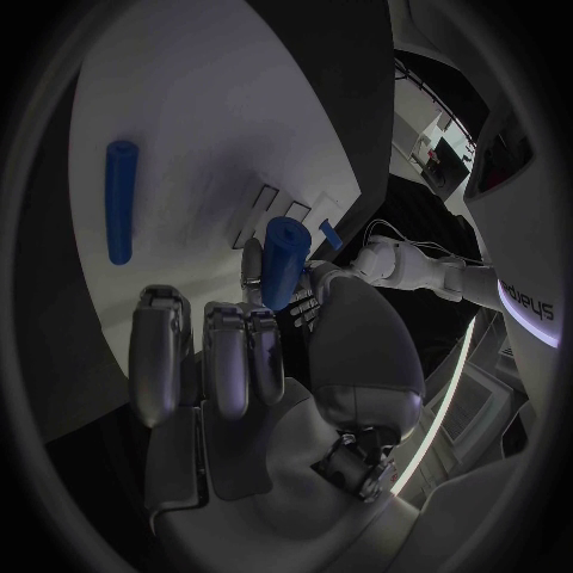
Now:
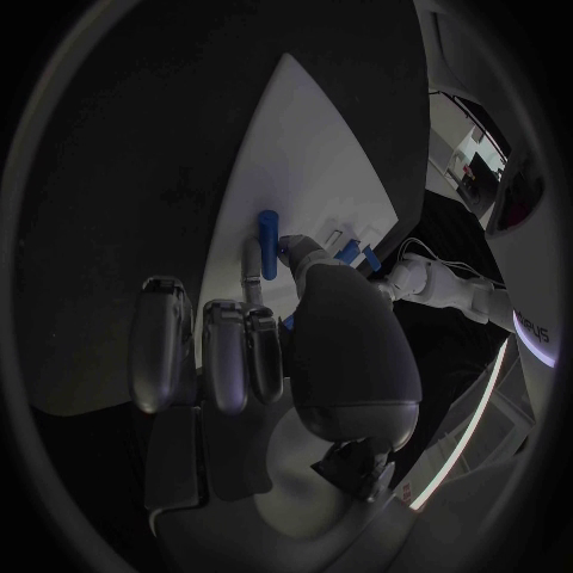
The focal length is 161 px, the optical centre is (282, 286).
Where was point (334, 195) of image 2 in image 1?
[257, 131]
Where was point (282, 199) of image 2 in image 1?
[159, 135]
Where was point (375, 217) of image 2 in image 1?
[331, 182]
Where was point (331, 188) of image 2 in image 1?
[248, 117]
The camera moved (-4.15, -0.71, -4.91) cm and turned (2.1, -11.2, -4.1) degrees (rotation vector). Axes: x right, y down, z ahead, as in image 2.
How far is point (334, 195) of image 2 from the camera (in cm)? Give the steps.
In image 1: (257, 131)
Lens distortion: too large to triangulate
Estimated depth ≈ 13.4 cm
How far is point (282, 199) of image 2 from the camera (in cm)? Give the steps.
In image 1: (159, 135)
Lens distortion: too large to triangulate
Estimated depth ≈ 10.9 cm
